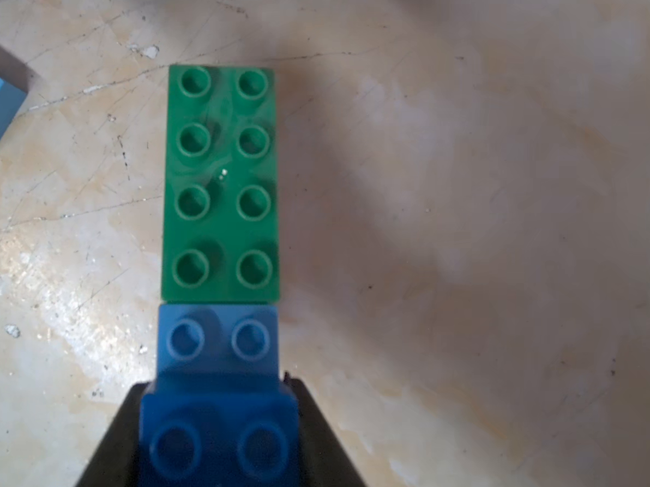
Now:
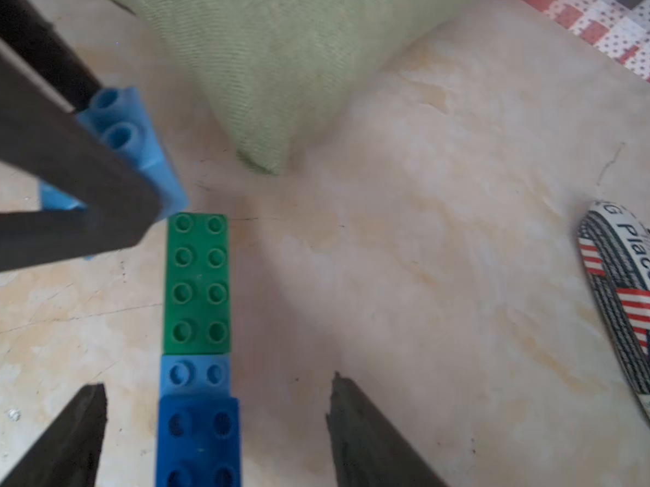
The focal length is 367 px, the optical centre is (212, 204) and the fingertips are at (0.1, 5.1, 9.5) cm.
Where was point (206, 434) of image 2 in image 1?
[231, 468]
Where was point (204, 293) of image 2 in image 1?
[232, 203]
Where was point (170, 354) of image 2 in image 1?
[173, 303]
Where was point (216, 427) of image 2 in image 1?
[251, 456]
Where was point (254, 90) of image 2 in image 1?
out of view
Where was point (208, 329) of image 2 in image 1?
[239, 263]
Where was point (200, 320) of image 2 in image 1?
[225, 246]
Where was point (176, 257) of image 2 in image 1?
[183, 140]
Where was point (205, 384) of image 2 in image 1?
[234, 355]
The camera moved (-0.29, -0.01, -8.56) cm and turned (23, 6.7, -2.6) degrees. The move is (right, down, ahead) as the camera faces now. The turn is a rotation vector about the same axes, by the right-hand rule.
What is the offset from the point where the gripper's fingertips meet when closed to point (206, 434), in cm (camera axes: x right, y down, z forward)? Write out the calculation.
Match in image 1: (231, 468)
Lens distortion: small
Corrected for the turn = (231, 468) rotated by (-23, -6.7, 2.6) degrees = (162, 810)
Parallax in y = 810 - 434 = 376 px
Pixels from centre = 810 - 204 = 606 px
Depth = (focal length * move down - pixels from centre * move ahead) / parallax = (367 * (-0.01) - 606 * (-8.56)) / 376 = (-3.67 - (-5187.36)) / 376 = 5183.69 / 376 = 13.8 cm
Right of the camera ~ -0.2 cm
Down from the camera ~ 8.1 cm
From the fingertips = (right, down, depth) - fingertips = (-0.2, 8.1, 13.8) - (0.1, 5.1, 9.5) = (-0.3, 3.0, 4.3) cm
Would the fingertips close on that exact spot? no
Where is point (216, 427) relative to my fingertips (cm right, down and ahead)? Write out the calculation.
Match in image 1: (251, 456)
Lens distortion: small
Corrected for the turn = (251, 456) rotated by (-23, -6.7, 2.6) degrees = (194, 778)
Parallax in y = 778 - 427 = 351 px
Pixels from centre = 778 - 204 = 574 px
Depth = (focal length * move down - pixels from centre * move ahead) / parallax = (367 * (-0.01) - 574 * (-8.56)) / 351 = (-3.67 - (-4913.44)) / 351 = 4909.77 / 351 = 14.0 cm
Right of the camera ~ 0.1 cm
Down from the camera ~ 8.0 cm
From the fingertips = (right, down, depth) - fingertips = (0.1, 8.0, 14.0) - (0.1, 5.1, 9.5) = (0.0, 2.9, 4.5) cm
Would the fingertips close on that exact spot? no
